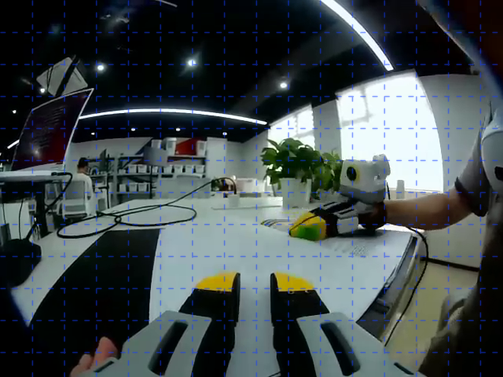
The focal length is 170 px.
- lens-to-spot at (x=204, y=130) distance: 4.9 m
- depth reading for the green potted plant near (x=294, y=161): 0.7 m
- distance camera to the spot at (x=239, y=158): 5.4 m
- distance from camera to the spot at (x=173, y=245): 0.2 m
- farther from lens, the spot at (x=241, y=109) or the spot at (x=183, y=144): the spot at (x=183, y=144)
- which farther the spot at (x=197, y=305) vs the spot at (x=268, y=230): the spot at (x=268, y=230)
